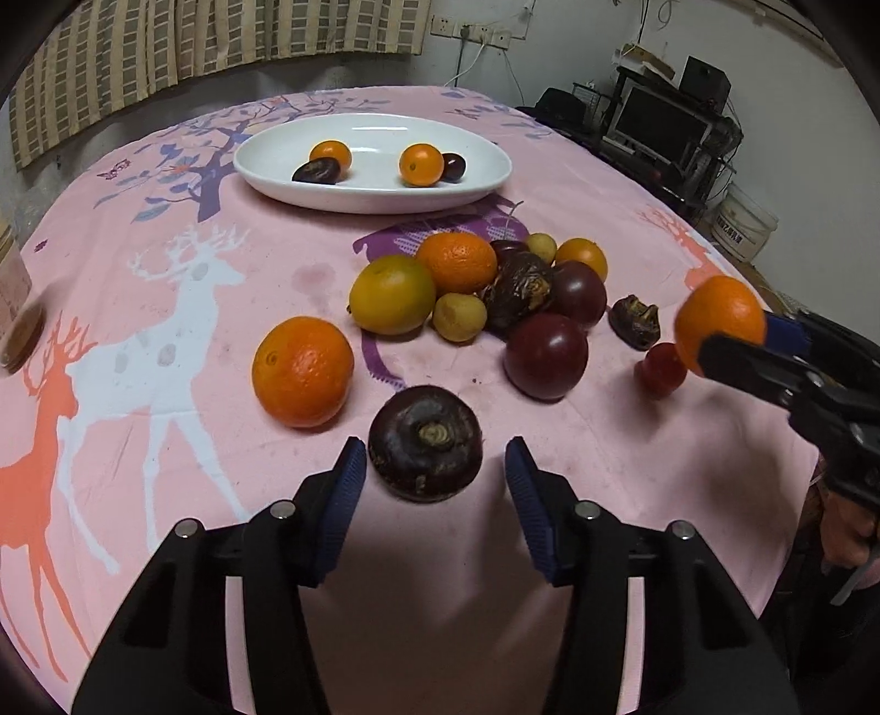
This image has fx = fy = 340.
To pick up the dark round fruit at (426,438), how wide is it across in cm?
4 cm
The small red tomato at (661,373) or the dark round fruit at (426,438): which one is farther away from the camera?
the small red tomato
How long would a straight line from the dark purple fruit at (325,170) to the dark round fruit at (426,438) be in cm?
20 cm
From the camera, how far is the dark purple fruit at (325,170) in cm?
20 cm
